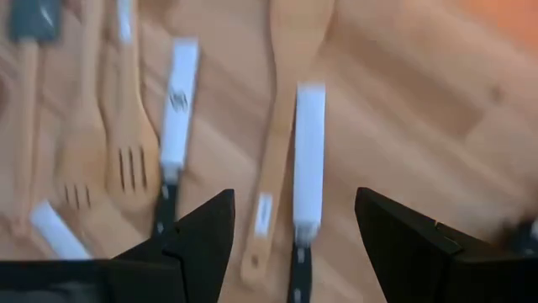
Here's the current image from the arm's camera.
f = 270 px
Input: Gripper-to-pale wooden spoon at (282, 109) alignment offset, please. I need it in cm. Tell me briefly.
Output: Approximately 0.3 cm left and 0.0 cm up.
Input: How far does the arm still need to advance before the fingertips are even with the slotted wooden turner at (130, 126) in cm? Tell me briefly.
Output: 17.3 cm forward.
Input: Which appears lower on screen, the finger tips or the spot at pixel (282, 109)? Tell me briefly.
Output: In the picture, the finger tips appear lower than the spot at pixel (282, 109).
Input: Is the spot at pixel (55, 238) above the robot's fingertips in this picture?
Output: No.
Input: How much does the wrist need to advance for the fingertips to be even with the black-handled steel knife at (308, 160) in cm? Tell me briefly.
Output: Approx. 13.9 cm.
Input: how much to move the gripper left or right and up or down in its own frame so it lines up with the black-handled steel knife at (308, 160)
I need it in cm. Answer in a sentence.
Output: Go 2.1 cm right and 4.2 cm down.
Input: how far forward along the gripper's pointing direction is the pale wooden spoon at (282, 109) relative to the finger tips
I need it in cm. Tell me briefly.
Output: Looks like 16.5 cm.
